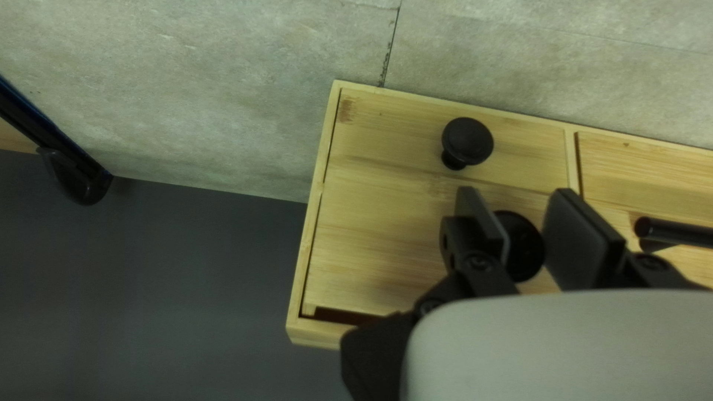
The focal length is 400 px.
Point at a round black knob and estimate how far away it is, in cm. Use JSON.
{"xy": [466, 139], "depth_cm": 21.3}
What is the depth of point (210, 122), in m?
0.343
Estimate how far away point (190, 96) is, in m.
0.310
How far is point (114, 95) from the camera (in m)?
0.324
